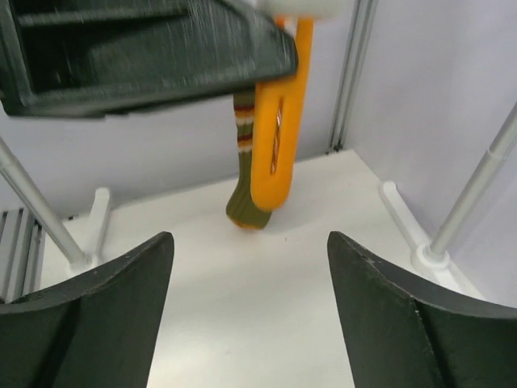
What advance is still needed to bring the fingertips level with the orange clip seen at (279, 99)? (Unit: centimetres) 1.1 cm from the fingertips.
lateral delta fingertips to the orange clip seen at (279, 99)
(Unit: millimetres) Close to 11 mm right.
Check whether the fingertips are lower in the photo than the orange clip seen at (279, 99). Yes.
